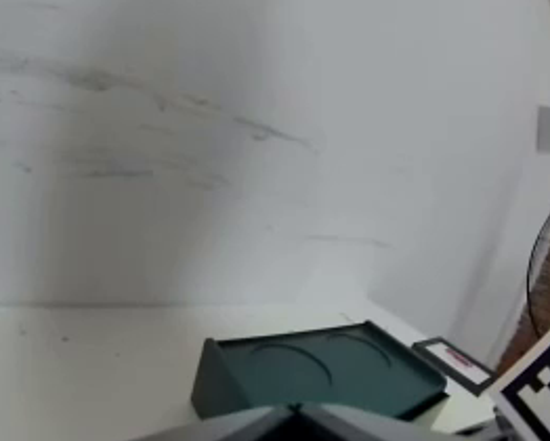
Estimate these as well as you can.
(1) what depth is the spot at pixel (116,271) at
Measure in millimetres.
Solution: That's 398 mm.
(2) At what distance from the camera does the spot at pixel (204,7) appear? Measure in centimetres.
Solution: The camera is 37.2 cm from the spot at pixel (204,7).
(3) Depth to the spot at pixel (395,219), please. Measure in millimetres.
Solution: Roughly 717 mm.
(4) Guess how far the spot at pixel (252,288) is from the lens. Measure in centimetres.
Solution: Around 53.5 cm.
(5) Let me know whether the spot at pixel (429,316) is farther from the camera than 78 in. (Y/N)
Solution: N
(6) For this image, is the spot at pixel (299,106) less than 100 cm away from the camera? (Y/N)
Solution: Y
